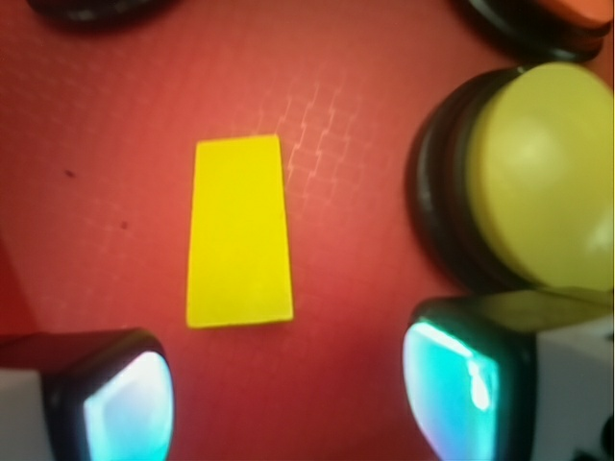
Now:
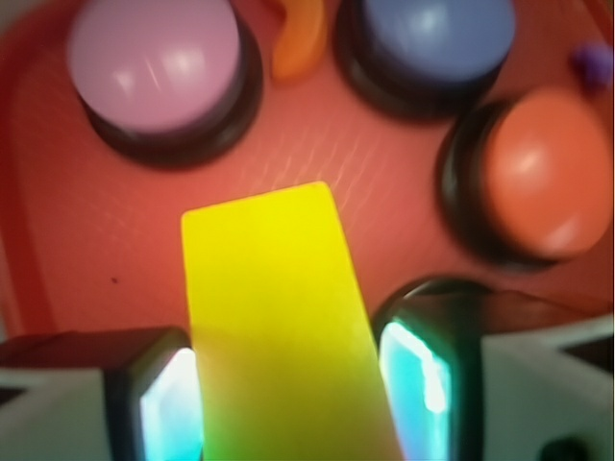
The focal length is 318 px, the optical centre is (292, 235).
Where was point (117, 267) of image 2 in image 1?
[89, 134]
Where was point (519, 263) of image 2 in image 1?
[580, 44]
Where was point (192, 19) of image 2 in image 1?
out of view
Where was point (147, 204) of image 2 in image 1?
[115, 54]
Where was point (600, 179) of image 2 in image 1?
out of view
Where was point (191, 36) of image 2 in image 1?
out of view
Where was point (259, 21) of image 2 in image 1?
out of view
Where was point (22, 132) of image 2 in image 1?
out of view
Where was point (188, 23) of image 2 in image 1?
out of view
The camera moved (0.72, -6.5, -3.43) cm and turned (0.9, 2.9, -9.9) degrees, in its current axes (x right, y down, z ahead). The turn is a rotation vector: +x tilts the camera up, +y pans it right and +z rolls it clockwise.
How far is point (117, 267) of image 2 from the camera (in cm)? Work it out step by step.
Same point in image 1: (89, 134)
Lens distortion: too large to triangulate
Depth by eye ~ 14.7 cm
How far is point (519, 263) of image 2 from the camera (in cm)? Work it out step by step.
Same point in image 1: (580, 44)
Lens distortion: too large to triangulate
Depth by eye ~ 14.4 cm
